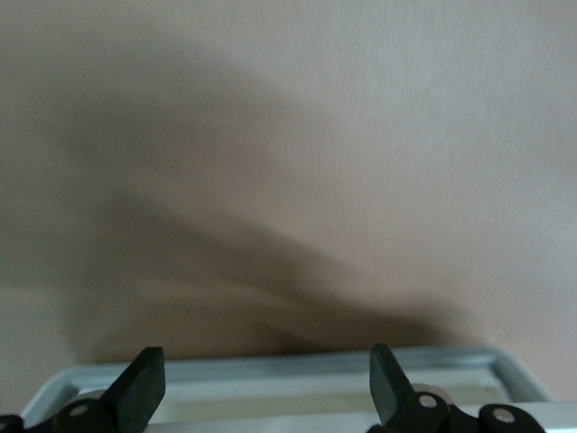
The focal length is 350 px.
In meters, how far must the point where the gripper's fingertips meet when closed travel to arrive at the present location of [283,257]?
0.050

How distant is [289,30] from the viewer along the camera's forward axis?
0.148 meters

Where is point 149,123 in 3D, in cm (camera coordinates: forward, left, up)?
(16.2, 6.6, 4.5)

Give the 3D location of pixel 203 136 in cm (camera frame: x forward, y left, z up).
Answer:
(16.5, 4.2, 4.0)

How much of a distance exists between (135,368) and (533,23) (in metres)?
0.214

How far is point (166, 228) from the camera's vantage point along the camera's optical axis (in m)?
0.183

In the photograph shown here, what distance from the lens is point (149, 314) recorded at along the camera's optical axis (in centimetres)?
20.4

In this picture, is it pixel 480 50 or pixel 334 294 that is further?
pixel 334 294

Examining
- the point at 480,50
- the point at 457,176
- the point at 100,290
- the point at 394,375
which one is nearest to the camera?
the point at 394,375

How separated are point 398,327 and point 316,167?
11.2 cm

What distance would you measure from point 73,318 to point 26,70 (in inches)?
5.33

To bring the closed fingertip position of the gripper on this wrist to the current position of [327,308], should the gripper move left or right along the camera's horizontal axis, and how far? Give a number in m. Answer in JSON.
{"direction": "right", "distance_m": 0.032}

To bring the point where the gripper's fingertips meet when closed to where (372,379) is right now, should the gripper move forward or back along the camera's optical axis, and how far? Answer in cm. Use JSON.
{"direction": "back", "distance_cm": 2.1}

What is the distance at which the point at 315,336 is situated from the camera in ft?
0.696

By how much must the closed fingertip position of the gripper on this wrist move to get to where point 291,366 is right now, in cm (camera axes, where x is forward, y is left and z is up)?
(4.2, -1.1, -2.4)

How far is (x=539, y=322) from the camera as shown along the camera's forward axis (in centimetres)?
21.1

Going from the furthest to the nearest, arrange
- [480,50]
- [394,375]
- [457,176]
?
1. [457,176]
2. [480,50]
3. [394,375]

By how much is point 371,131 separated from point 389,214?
0.146 ft

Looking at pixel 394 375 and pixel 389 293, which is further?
pixel 389 293

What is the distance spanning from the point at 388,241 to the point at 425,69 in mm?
86

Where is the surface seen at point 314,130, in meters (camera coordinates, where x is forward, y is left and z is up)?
(0.165, -0.011, 0.043)

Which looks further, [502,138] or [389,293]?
[389,293]

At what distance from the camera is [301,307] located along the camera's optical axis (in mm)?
203

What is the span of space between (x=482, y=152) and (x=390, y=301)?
9.4cm

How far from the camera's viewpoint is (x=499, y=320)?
0.210 metres

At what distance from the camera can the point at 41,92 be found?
0.156m

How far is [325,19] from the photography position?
0.482 ft
